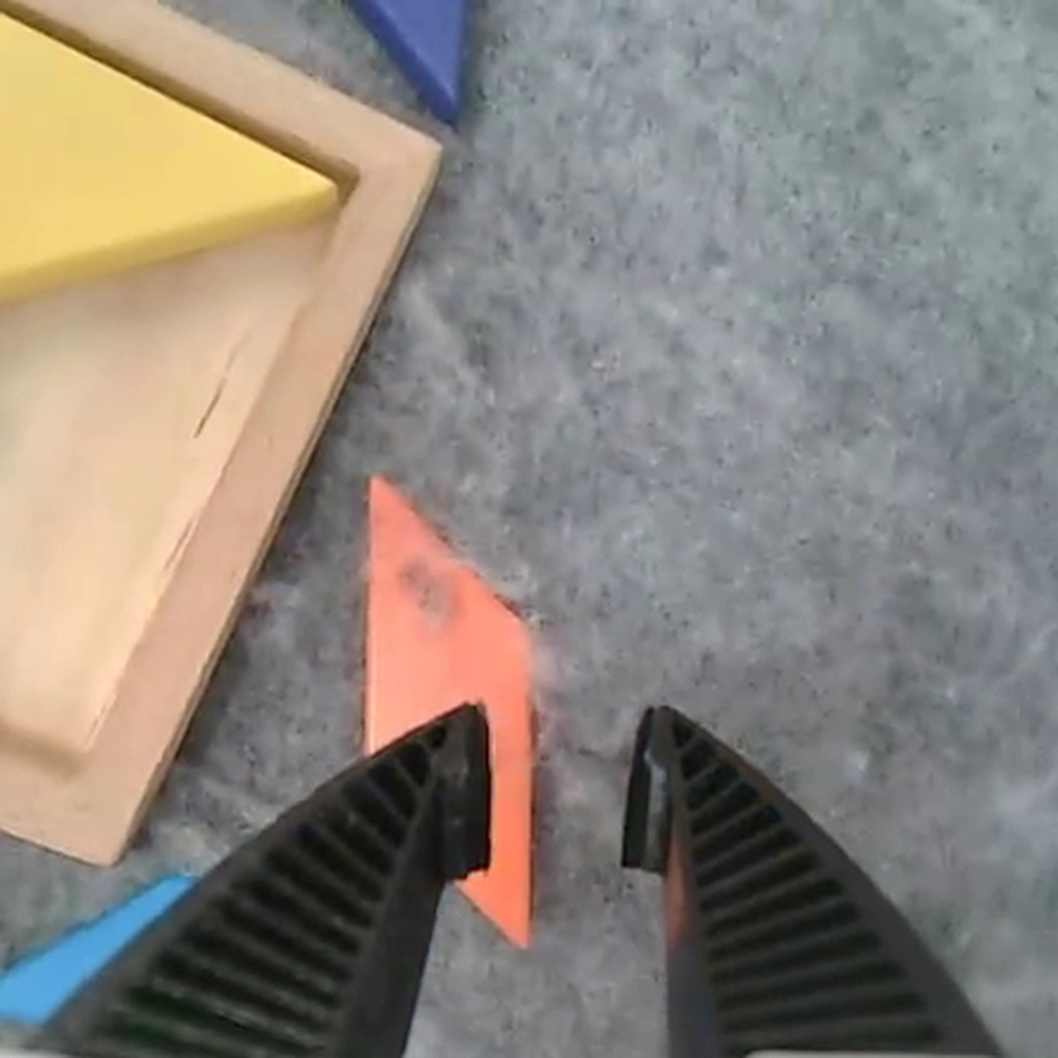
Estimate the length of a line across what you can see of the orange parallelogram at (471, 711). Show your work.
Physical size ≈ 2.5 cm
Opposite edges: (365, 710), (535, 712)
Size in pixels = √((535 − 365)² + (712 − 710)²) = 170 px
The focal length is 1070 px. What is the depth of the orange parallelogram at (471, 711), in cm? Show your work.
Depth = focal length × physical size ÷ size in pixels = 1070 × 2.5 ÷ 170 = 15.7 cm
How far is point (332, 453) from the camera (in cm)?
17.1
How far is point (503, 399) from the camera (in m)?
0.18
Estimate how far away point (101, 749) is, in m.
0.15
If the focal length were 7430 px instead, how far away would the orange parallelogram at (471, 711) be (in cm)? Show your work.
Depth = focal length × physical size ÷ size in pixels = 7430 × 2.5 ÷ 170 = 109.3 cm
